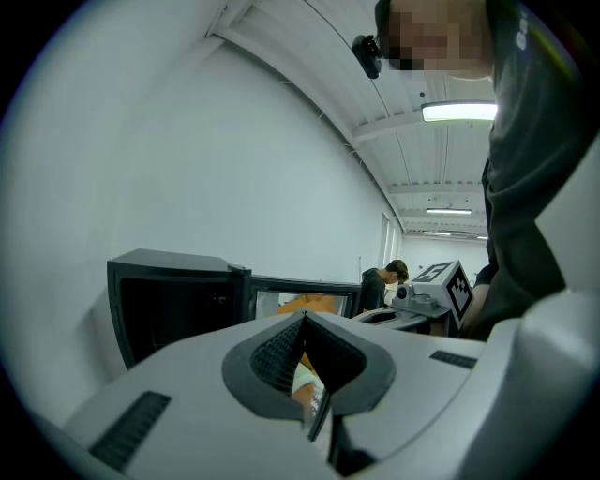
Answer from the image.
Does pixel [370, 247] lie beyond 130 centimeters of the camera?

yes

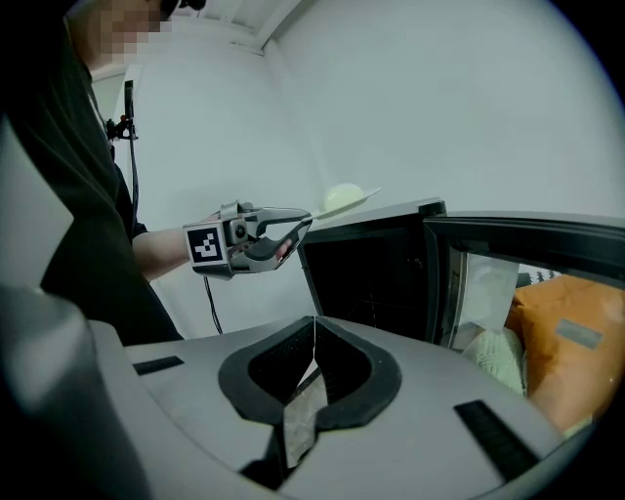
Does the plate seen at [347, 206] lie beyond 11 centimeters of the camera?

yes

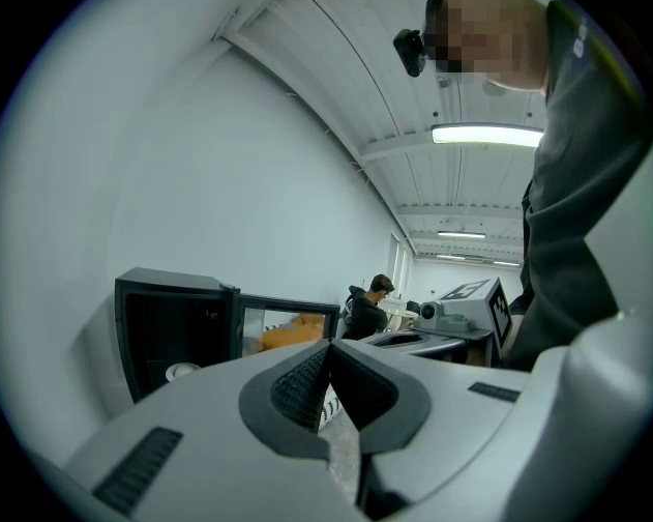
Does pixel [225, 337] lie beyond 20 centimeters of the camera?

yes

